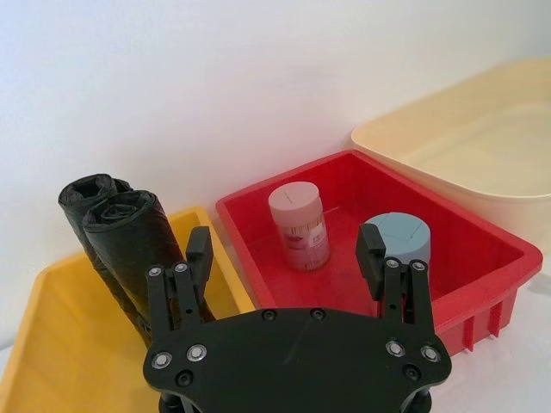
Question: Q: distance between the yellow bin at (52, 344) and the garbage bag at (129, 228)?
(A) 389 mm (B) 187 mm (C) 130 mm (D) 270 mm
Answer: B

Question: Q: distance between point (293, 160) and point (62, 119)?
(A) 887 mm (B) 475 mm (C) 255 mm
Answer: C

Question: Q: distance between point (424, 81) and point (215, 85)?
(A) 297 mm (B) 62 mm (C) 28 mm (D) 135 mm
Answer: A

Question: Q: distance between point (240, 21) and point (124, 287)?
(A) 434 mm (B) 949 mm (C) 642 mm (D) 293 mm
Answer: D

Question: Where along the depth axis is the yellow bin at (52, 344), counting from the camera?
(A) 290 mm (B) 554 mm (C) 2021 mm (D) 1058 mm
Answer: A

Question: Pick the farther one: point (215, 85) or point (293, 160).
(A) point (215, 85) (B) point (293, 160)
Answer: B

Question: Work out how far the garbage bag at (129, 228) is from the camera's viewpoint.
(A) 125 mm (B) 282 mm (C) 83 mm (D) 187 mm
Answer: D

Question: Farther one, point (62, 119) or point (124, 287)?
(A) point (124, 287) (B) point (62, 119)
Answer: B

